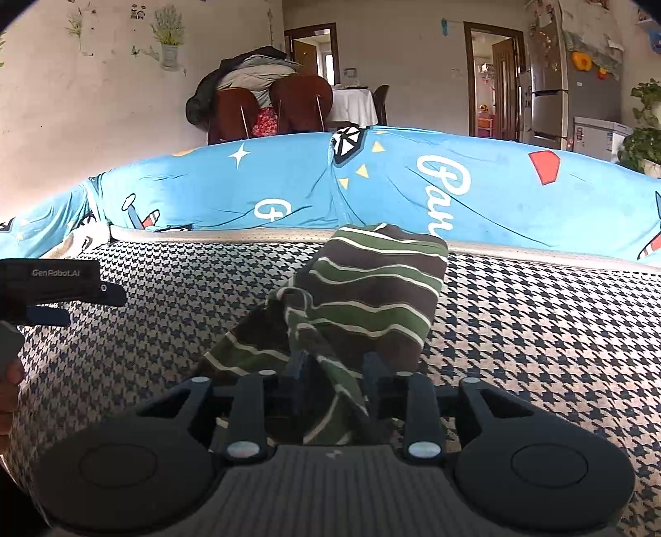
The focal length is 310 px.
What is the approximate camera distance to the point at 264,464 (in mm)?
52

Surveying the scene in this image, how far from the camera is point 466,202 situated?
42.4 centimetres

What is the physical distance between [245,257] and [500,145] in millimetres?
441

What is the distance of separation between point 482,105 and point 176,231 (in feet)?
15.610

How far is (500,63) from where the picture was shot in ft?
10.115

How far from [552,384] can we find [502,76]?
4877mm

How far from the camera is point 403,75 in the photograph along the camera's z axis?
3208 millimetres

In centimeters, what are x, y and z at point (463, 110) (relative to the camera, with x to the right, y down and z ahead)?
(171.6, -232.9, 330.3)

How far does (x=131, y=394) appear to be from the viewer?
0.812 ft

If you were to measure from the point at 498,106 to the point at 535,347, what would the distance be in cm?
480.2

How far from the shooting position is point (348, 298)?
31.4 cm

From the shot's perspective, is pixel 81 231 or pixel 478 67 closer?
pixel 81 231

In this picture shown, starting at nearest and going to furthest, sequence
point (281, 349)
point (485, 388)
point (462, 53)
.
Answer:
point (485, 388) < point (281, 349) < point (462, 53)

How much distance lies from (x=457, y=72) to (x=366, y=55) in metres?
1.215

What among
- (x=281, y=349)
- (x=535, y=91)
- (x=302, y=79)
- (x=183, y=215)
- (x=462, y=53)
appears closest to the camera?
(x=281, y=349)

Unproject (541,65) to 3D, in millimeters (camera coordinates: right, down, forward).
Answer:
(1616, -1714, 1484)

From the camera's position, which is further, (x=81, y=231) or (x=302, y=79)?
(x=302, y=79)

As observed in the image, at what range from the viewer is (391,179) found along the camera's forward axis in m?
0.449

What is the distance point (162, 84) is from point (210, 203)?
1350 millimetres

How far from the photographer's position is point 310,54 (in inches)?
133.48

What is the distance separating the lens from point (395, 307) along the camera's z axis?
0.295 metres

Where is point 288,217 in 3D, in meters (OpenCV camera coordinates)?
(-0.076, -0.119, 0.515)

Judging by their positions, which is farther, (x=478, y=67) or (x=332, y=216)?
(x=478, y=67)
